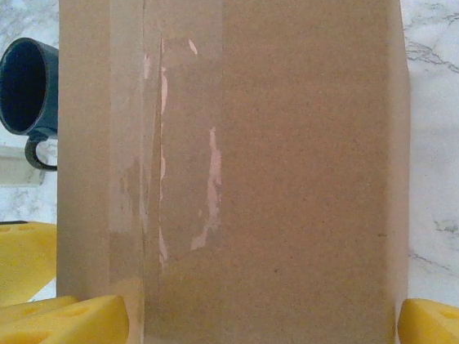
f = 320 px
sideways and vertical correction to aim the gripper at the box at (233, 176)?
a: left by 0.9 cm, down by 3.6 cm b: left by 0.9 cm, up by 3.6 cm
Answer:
b
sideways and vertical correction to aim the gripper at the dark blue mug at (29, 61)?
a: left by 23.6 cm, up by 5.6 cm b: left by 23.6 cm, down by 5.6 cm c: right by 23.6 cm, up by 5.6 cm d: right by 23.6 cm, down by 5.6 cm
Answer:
a
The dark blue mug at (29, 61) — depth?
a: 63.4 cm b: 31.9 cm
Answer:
b
